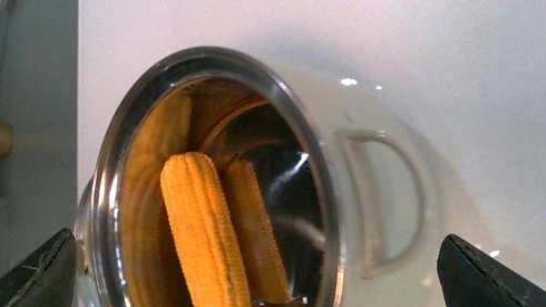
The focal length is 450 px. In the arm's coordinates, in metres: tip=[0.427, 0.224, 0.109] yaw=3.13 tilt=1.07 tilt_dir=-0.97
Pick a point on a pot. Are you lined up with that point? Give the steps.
Pot: pixel (344, 173)
Going straight down, the gripper lands at: (533, 268)
Offset right in the image ≈ -0.042 m
Offset up in the image ≈ 0.043 m
Image right, in the arm's axes = (cos(yaw), sin(yaw)) = (cos(3.13), sin(3.13)) = (-1.000, 0.012)
Image up, in the arm's axes = (-sin(yaw), cos(yaw)) = (-0.012, -1.000)
Move = offset right × image right + offset up × image up = -0.042 × (-1.000, 0.012) + 0.043 × (-0.012, -1.000) = (0.041, -0.044) m
Target = tip + move = (0.427, 0.224) + (0.041, -0.044) = (0.468, 0.180) m
Distance to move = √(0.041² + (-0.044)²) = 0.060 m
Lined up (within 0.02 m)? 0.060 ≥ 0.02, so no
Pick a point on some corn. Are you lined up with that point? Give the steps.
Corn: pixel (195, 203)
Going straight down, the gripper lands at: (533, 268)
Offset right in the image ≈ -0.187 m
Offset up in the image ≈ 0.046 m
Image right, in the arm's axes = (cos(yaw), sin(yaw)) = (cos(3.13), sin(3.13)) = (-1.000, 0.012)
Image up, in the arm's axes = (-sin(yaw), cos(yaw)) = (-0.012, -1.000)
Move = offset right × image right + offset up × image up = -0.187 × (-1.000, 0.012) + 0.046 × (-0.012, -1.000) = (0.186, -0.048) m
Target = tip + move = (0.427, 0.224) + (0.186, -0.048) = (0.613, 0.176) m
Distance to move = √(0.186² + (-0.048)²) = 0.192 m
Lined up (within 0.02 m)? 0.192 ≥ 0.02, so no
